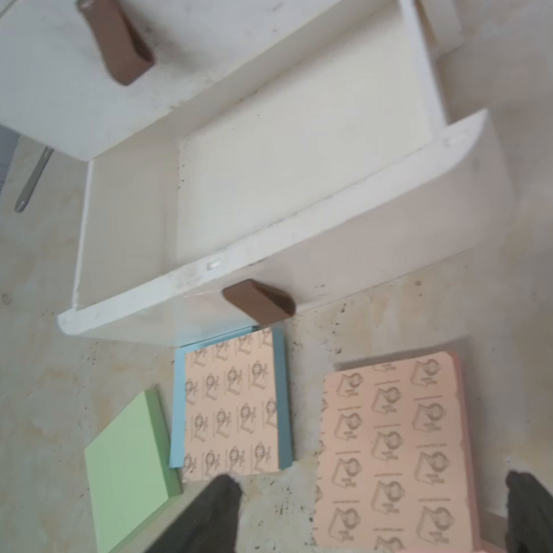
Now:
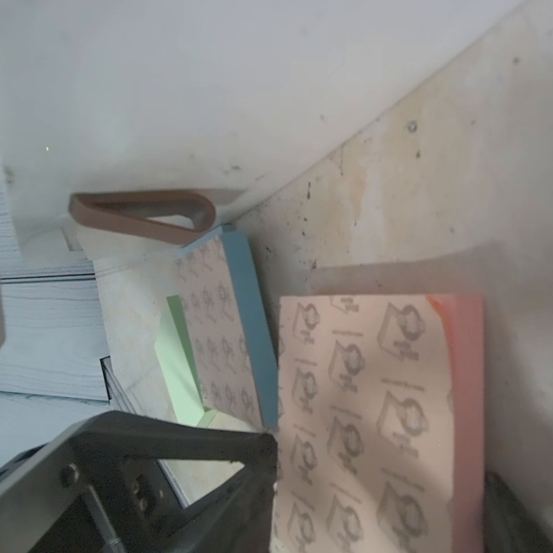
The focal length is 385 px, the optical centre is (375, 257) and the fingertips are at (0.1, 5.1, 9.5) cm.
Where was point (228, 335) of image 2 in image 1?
[253, 401]
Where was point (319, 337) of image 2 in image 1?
[363, 390]
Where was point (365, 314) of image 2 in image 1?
[400, 369]
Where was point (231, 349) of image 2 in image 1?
[252, 413]
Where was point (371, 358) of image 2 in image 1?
[406, 390]
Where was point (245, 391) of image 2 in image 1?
[262, 444]
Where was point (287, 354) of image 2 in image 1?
[331, 408]
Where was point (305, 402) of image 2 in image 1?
[349, 433]
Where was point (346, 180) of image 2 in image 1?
[374, 304]
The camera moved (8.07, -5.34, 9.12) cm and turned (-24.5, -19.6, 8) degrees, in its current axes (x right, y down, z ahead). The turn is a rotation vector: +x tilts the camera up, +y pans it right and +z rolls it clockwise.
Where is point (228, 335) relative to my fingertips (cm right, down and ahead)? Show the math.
Match in image 1: (253, 401)
Lens distortion: small
Without the rotation = (253, 401) rotated by (24.5, 19.6, -8) degrees = (401, 232)
Parallax in x = 401 - 228 = 173 px
Pixels from centre = 401 - 375 = 26 px
Depth = (focal length * move right - pixels from centre * move ahead) / parallax = (385 * 8.07 - 26 * 9.12) / 173 = (3106.95 - 237.12) / 173 = 2869.83 / 173 = 16.6 cm
Right of the camera ~ -6.3 cm
Down from the camera ~ 3.1 cm
From the fingertips = (right, down, depth) - fingertips = (-6.3, 3.1, 16.6) - (0.1, 5.1, 9.5) = (-6.4, -2.0, 7.1) cm
Between the fingers? no
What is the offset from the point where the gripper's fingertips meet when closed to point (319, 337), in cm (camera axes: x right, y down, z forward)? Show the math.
Match in image 1: (363, 390)
Lens distortion: small
Without the rotation = (363, 390) rotated by (24.5, 19.6, -8) degrees = (505, 213)
Parallax in x = 505 - 319 = 186 px
Pixels from centre = 505 - 375 = 130 px
Depth = (focal length * move right - pixels from centre * move ahead) / parallax = (385 * 8.07 - 130 * 9.12) / 186 = (3106.95 - 1185.6) / 186 = 1921.35 / 186 = 10.3 cm
Right of the camera = (x - centre x) * depth / focal length = (319 - 375) * 10.3 / 385 = -1.5 cm
Down from the camera = (y - centre y) * depth / focal length = (337 - 257) * 10.3 / 385 = 2.1 cm
From the fingertips = (right, down, depth) - fingertips = (-1.5, 2.1, 10.3) - (0.1, 5.1, 9.5) = (-1.6, -3.0, 0.8) cm
Between the fingers? no
